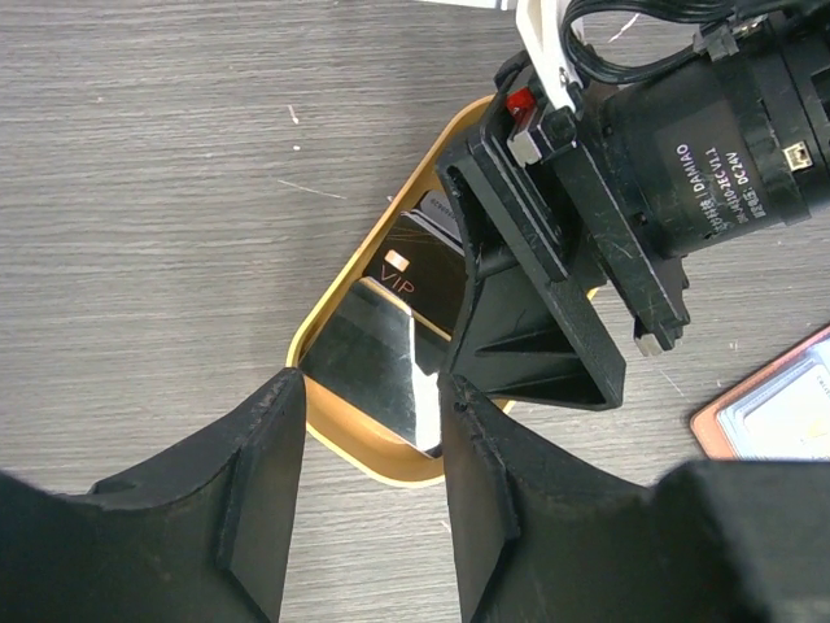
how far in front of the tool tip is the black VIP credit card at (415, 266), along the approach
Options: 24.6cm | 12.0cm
12.0cm
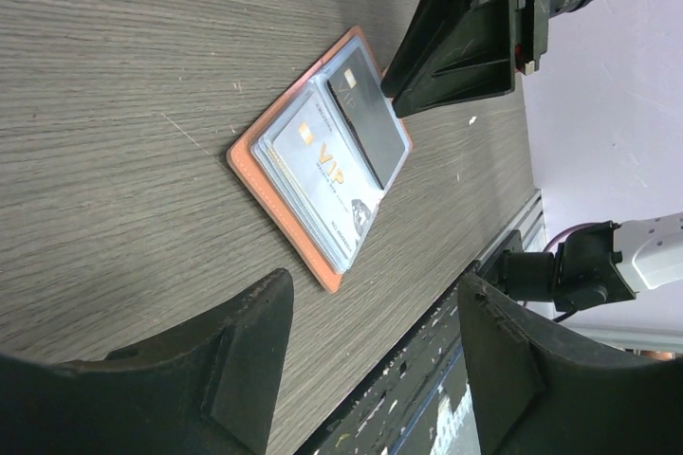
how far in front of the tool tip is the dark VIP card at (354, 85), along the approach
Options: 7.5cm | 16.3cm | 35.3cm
16.3cm
